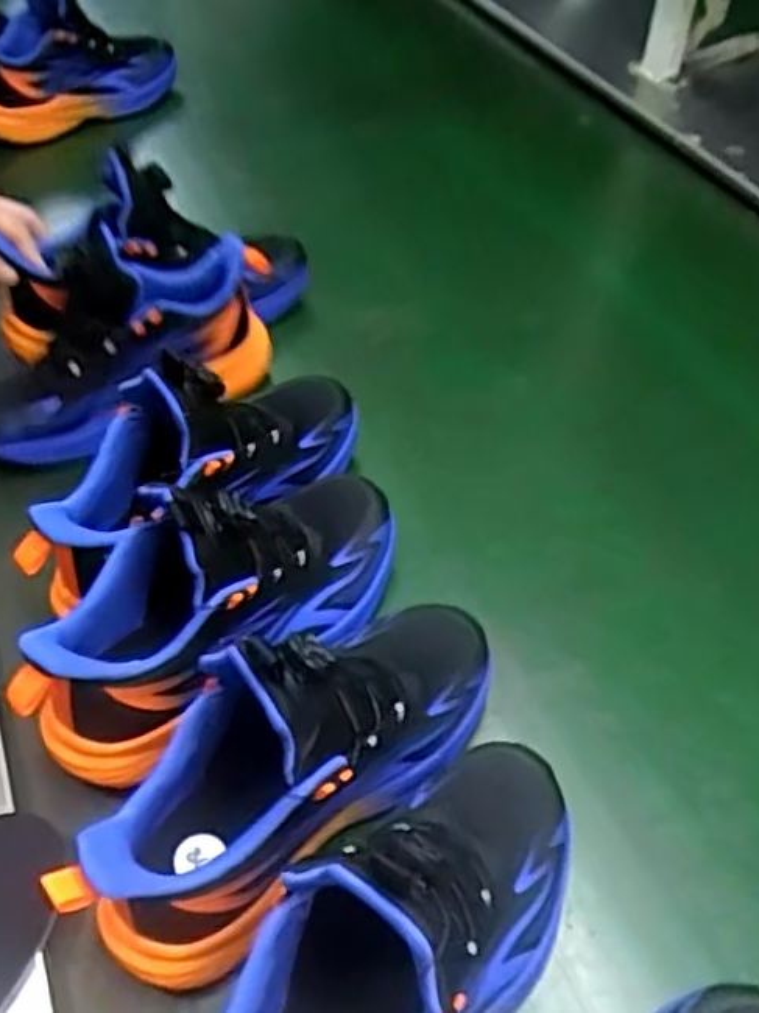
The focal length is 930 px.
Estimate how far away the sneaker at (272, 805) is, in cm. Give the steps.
Edge pixels: (107, 952), (464, 610)
Actual size across the view ≈ 24.9 cm
Size in pixels = √((464 − 107)² + (952 − 610)²) = 494 px
Depth = focal length × actual size ÷ size in pixels = 930 × 24.9 ÷ 494 = 46.9 cm
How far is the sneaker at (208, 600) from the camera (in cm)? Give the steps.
Edge pixels: (38, 731), (384, 493)
Actual size across the view ≈ 24.2 cm
Size in pixels = √((384 − 38)² + (731 − 493)²) = 420 px
Depth = focal length × actual size ÷ size in pixels = 930 × 24.2 ÷ 420 = 53.6 cm
